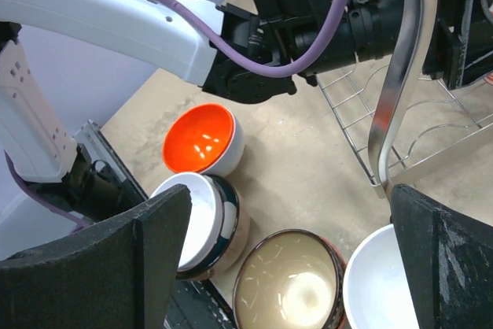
Given the gripper's current pointing direction, how far ahead of the fingertips is the white bowl located at column 379, row 295? Measure in mm. 6mm
Based on this wrist cam shot, is the white bowl located at column 379, row 295 left of where the TCP is now? Return a boolean. False
